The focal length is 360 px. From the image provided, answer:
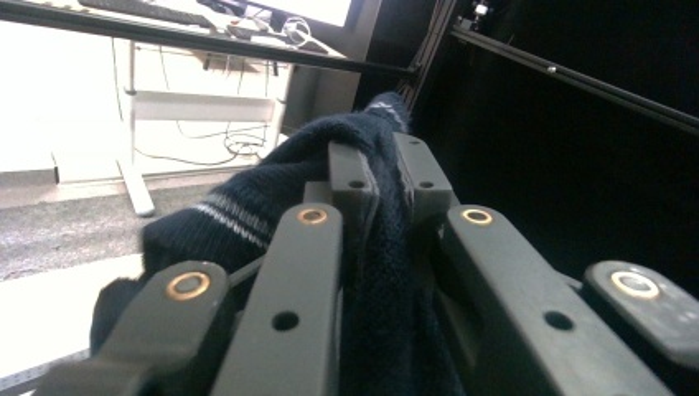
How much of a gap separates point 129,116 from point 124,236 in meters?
0.548

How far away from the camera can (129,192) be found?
1524 mm

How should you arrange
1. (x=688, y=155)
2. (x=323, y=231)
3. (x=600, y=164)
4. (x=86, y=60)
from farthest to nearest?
(x=86, y=60) > (x=600, y=164) > (x=688, y=155) > (x=323, y=231)

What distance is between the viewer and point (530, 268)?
0.065 metres

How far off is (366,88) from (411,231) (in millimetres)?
1815

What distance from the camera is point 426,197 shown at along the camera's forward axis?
8.8 centimetres

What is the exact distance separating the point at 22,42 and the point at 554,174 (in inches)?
79.93

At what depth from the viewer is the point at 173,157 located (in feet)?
6.278

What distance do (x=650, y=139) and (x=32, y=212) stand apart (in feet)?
6.960

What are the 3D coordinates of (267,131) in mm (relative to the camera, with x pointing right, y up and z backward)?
(-485, 397, -2123)

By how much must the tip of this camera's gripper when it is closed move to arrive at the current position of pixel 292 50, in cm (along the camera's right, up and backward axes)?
(-19.4, 48.6, -107.8)

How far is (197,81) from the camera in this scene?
6.077 ft

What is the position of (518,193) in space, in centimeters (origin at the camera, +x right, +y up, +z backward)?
(67.2, 1.7, -142.0)

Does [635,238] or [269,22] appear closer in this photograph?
[635,238]

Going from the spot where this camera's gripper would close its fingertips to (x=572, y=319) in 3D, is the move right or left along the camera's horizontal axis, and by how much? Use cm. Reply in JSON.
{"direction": "right", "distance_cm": 3.0}

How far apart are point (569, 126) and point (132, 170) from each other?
1826mm

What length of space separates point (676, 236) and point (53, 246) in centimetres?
203.7

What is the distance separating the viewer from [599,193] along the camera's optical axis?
122.8 cm

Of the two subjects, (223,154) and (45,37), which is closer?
(45,37)

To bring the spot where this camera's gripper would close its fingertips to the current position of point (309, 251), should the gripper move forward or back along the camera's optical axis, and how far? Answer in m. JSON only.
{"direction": "back", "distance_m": 0.039}

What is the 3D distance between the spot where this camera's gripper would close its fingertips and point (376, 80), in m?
1.769

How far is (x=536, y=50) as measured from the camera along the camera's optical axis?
51.46 inches

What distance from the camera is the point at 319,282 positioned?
0.062 metres

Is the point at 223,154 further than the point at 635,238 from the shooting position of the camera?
Yes

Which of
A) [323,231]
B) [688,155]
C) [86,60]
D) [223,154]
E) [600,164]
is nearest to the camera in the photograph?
[323,231]

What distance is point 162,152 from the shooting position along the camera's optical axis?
1.915m

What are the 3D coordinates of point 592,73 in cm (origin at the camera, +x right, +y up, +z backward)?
(81.3, 41.7, -118.7)
